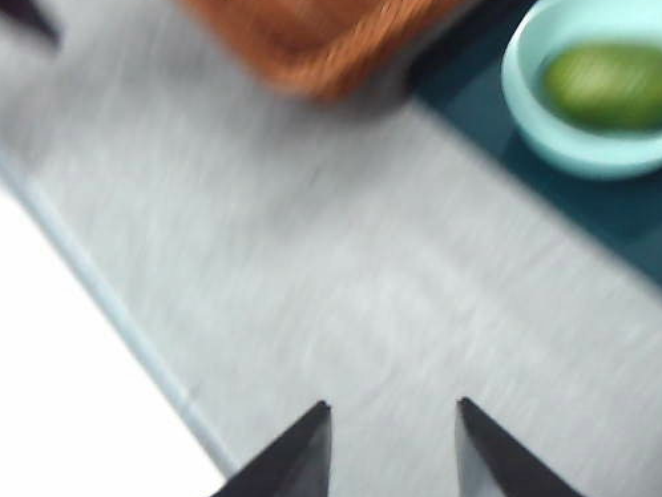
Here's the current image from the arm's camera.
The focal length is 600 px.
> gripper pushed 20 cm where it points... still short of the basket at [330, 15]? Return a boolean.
true
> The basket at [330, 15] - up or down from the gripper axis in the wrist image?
up
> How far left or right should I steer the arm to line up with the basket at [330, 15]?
left 4.4 cm
